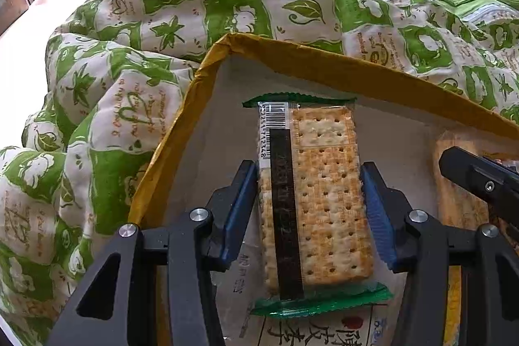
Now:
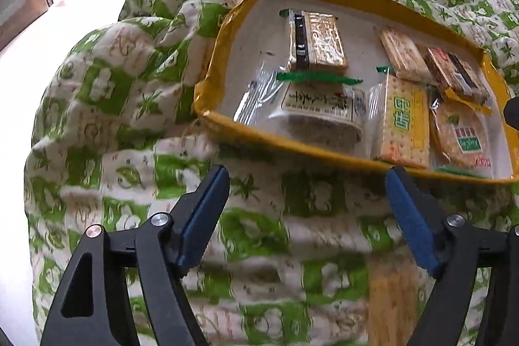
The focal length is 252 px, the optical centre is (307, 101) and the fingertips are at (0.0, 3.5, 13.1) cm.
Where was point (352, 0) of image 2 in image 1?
[385, 90]
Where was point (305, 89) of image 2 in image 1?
[295, 323]
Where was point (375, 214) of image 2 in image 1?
out of view
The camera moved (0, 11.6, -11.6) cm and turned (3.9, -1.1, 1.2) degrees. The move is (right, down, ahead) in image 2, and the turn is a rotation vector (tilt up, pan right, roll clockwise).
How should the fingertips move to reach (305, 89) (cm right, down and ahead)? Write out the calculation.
Same point in image 1: (295, 323)
Lens distortion: too large to triangulate
Estimated depth: about 19.2 cm
Right of the camera = (x - centre x) * depth / focal length = (305 - 307) * 19.2 / 252 = -0.2 cm
Down from the camera = (y - centre y) * depth / focal length = (89 - 101) * 19.2 / 252 = -0.9 cm
From the fingertips = (right, down, depth) - fingertips = (-0.2, -0.9, 19.2) - (0.0, 3.5, 13.1) = (-0.2, -4.4, 6.1) cm
If I closed now, would that point be between the fingertips? no
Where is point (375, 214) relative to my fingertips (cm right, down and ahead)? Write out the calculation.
Same point in image 1: out of view, so can't triangulate
Estimated depth: about 16.3 cm
Right of the camera: about 4.8 cm
Down from the camera: about 8.2 cm
From the fingertips = (right, down, depth) - fingertips = (4.8, 8.2, 16.3) - (0.0, 3.5, 13.1) = (4.8, 4.7, 3.2) cm
If I closed now, would that point be between the fingertips? no
